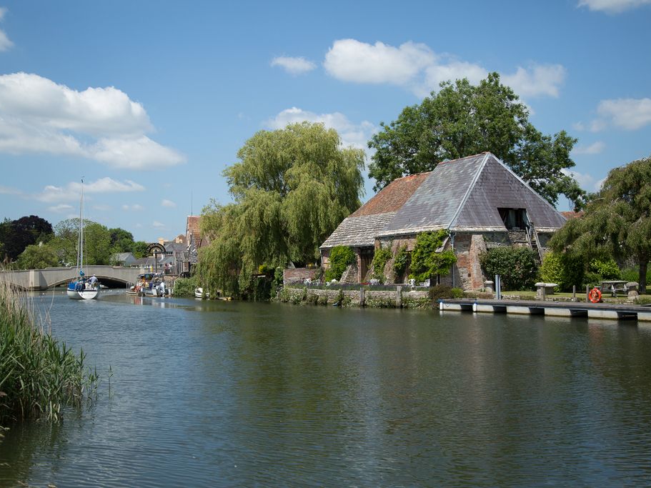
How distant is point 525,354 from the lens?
56.8 ft

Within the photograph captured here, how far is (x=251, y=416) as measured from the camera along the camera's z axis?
448 inches

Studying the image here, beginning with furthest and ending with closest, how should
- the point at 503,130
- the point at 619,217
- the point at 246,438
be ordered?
the point at 503,130 > the point at 619,217 > the point at 246,438

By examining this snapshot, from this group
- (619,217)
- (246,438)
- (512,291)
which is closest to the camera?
(246,438)

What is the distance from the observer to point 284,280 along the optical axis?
44400 mm

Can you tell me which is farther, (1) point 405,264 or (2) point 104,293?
(2) point 104,293

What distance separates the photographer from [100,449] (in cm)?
955

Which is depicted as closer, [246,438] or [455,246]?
[246,438]

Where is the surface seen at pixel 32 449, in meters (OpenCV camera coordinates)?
(-4.19, 2.95, 9.55)

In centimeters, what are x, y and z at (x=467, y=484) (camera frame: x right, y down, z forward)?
(172, 290, 796)

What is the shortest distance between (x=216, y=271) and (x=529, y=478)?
4047 centimetres

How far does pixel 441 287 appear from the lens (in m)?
33.4

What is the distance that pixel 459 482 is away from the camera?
8019mm

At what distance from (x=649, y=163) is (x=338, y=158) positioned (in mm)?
22765

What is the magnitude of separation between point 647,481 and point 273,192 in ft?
128

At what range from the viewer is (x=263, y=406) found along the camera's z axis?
12.1 meters

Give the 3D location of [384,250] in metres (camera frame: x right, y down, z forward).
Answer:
(3.45, 0.37, 38.35)

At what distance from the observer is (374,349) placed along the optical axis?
1912 cm

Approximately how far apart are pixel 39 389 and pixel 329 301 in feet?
93.5

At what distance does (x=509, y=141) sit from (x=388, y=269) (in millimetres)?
14748

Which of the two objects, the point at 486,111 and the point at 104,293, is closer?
the point at 486,111

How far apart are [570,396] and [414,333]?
1056 cm

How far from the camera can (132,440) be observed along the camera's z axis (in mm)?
10015
